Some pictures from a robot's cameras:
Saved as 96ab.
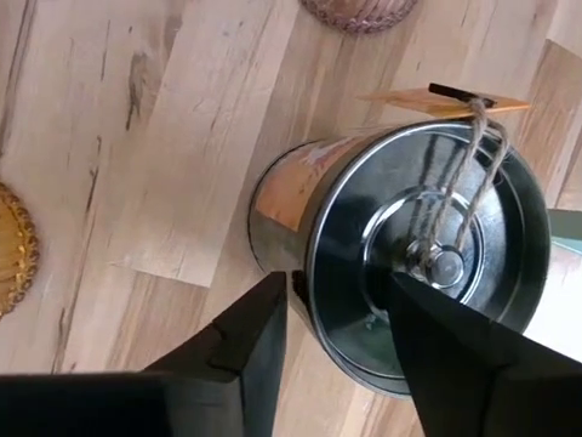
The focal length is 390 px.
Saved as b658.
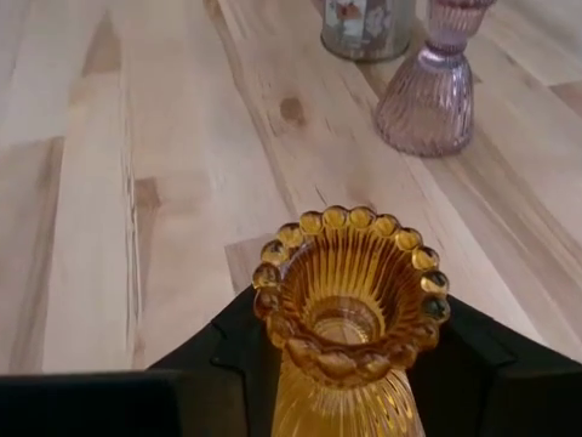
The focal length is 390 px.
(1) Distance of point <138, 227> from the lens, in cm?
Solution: 22.2 centimetres
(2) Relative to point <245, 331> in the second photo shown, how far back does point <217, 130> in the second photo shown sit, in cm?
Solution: 20.3 centimetres
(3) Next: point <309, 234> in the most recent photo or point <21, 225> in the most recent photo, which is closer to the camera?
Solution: point <309, 234> in the most recent photo
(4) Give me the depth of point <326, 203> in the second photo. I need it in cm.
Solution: 22.9 centimetres
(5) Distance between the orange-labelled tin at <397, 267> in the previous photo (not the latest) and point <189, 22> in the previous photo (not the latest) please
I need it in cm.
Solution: 11.8 centimetres
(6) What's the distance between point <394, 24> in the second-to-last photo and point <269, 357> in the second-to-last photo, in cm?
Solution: 15.1 centimetres
